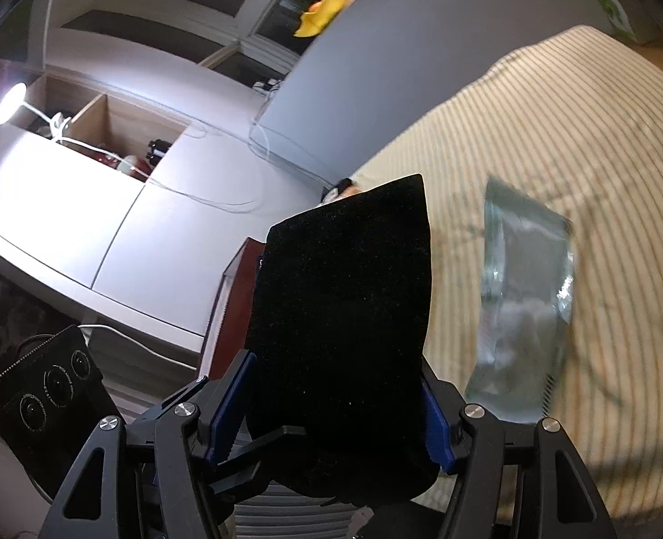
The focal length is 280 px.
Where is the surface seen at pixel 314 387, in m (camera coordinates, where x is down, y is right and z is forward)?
(0.046, -0.007, 0.102)

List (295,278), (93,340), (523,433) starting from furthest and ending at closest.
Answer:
(93,340) → (295,278) → (523,433)

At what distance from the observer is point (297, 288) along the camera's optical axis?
12.3cm

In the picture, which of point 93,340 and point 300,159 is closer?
point 93,340

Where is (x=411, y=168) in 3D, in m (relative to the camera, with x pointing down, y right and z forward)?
(-0.125, 0.099, 0.321)

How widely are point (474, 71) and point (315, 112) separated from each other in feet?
1.49

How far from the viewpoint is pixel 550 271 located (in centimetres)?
13.3

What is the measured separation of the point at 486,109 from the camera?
0.23m

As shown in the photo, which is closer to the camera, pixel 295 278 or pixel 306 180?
pixel 295 278

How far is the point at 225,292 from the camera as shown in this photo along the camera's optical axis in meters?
0.63

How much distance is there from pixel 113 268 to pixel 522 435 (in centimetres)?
69.2

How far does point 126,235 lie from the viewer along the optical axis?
523 millimetres

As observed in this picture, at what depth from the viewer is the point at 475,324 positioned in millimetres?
172

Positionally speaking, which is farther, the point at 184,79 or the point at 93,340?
the point at 184,79

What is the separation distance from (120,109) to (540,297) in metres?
1.16

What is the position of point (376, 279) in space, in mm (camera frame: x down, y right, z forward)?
(4, 17, 107)

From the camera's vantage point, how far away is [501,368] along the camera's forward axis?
13.4 cm

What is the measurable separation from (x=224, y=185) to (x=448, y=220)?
665 mm

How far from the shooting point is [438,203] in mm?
256

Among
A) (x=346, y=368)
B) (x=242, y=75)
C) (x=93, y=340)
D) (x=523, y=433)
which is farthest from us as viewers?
(x=242, y=75)

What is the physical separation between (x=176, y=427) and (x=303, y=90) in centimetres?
79.7

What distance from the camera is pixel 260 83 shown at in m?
0.93

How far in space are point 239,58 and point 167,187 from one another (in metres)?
0.96
